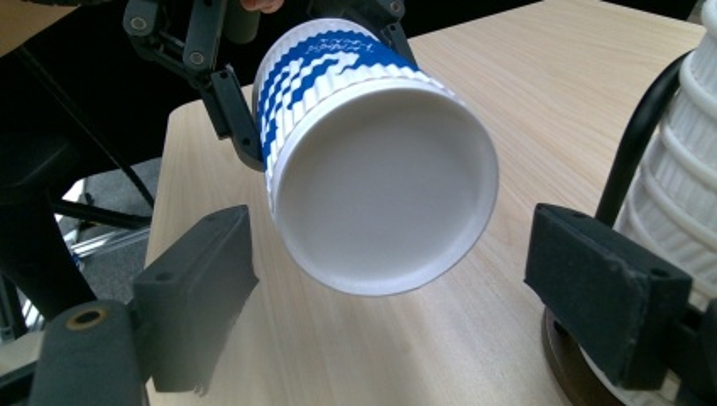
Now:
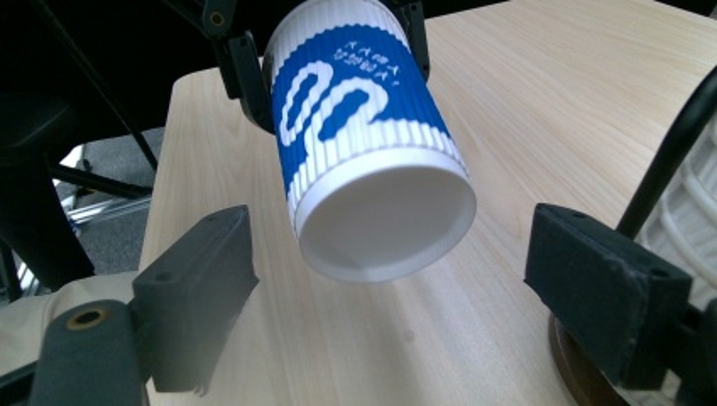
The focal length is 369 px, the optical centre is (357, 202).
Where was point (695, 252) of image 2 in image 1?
[661, 248]
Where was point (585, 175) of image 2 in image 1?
[571, 179]
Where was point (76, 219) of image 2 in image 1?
[79, 252]
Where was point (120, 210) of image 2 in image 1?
[124, 241]
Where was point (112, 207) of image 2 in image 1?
[114, 238]
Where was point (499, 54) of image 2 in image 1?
[482, 68]
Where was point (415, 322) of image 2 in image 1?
[411, 333]
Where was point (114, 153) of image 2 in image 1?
[115, 185]
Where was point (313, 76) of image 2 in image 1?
moved
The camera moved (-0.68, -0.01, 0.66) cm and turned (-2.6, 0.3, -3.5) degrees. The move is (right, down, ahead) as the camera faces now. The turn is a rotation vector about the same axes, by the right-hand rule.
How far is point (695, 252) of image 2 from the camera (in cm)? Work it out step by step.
Match in image 1: (661, 248)
Lens distortion: small
With the camera's turn undone = (661, 248) rotated by (2.6, -0.3, 3.5) degrees = (653, 249)
Disparity in x = 653 - 695 = -42 px
Pixels from centre = 653 - 357 = 296 px
Depth = (focal length * move right - pixels from centre * move ahead) / disparity = (369 * (-0.68) - 296 * 0.66) / (-42) = (-250.92 - 195.36) / (-42) = -446.28 / (-42) = 10.6 cm
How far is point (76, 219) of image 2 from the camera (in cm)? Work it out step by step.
Match in image 1: (79, 252)
Lens distortion: small
With the camera's turn undone = (79, 252) rotated by (2.6, -0.3, 3.5) degrees = (75, 218)
Disparity in x = 75 - 76 = -1 px, too small to triangulate
Estimated depth ≈ 123.7 cm
